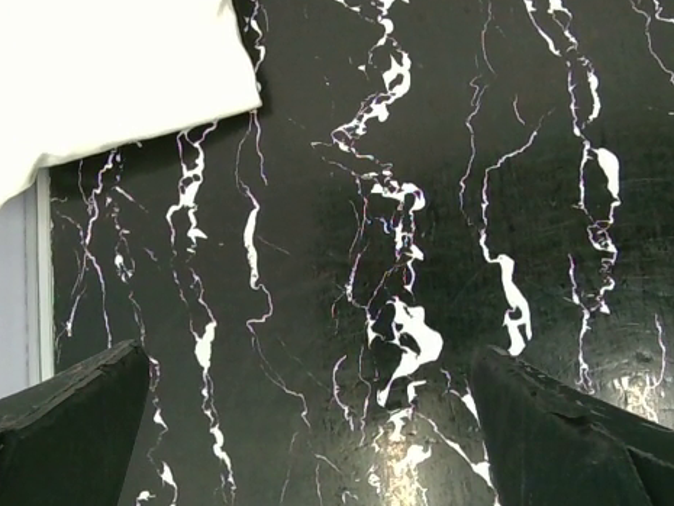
**Question:** Next: the point at 102,168 or the point at 560,328, which is closer to the camera?
**Answer:** point at 560,328

**Question:** Next: the point at 23,193 or the point at 83,473, which is closer to the camera?
**Answer:** point at 83,473

**Question:** The point at 254,13 — depth? (Unit: inches) Just the number.
**Answer:** 14

**Question:** In the actual world, the point at 157,19 is how far from the point at 23,193? (Unit: inches) Just the number.
**Answer:** 6

**Question:** The point at 560,328 from the point at 254,13, distance? (Unit: inches) Just the number.
**Answer:** 10

